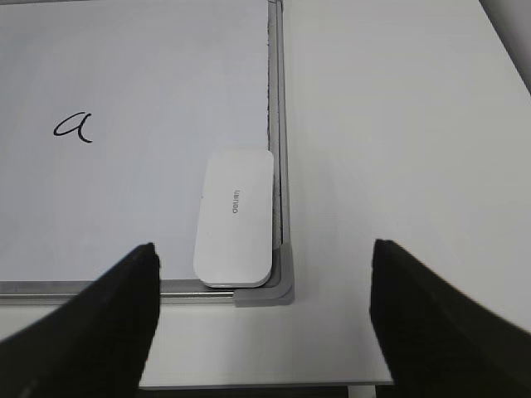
camera-to-white eraser seen at (x=233, y=256) distance: 333 millimeters
the white eraser seen at (x=233, y=256) horizontal side vs hand: left
